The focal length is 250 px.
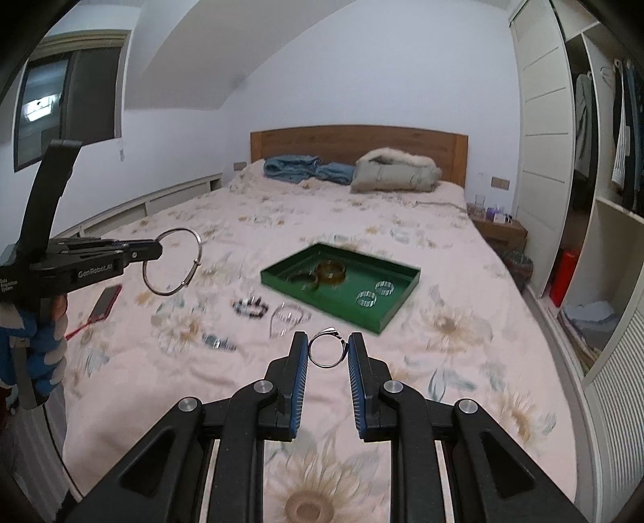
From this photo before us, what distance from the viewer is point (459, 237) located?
0.846 m

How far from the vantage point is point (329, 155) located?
6.126 feet

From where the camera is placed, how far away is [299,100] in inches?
68.82

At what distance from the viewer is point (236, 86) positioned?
1.802m

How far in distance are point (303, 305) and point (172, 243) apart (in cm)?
64.4

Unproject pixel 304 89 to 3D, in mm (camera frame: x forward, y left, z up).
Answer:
(1689, 202, 1583)

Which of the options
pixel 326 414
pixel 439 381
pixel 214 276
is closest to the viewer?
pixel 326 414

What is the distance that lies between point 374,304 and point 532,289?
1436mm

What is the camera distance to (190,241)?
0.814 m

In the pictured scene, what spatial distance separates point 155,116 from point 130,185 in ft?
2.022

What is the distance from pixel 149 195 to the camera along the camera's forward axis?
1578mm

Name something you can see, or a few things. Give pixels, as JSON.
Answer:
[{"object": "green tray", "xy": [384, 314]}, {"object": "ring", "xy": [327, 348]}]

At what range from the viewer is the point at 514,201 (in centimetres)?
154.0

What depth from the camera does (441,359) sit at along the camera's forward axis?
0.341 m

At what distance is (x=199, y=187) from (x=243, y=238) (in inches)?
69.88

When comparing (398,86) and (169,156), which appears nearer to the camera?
(398,86)

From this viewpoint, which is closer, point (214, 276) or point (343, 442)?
point (343, 442)

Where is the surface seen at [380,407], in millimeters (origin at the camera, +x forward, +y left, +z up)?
(70, -17, -43)
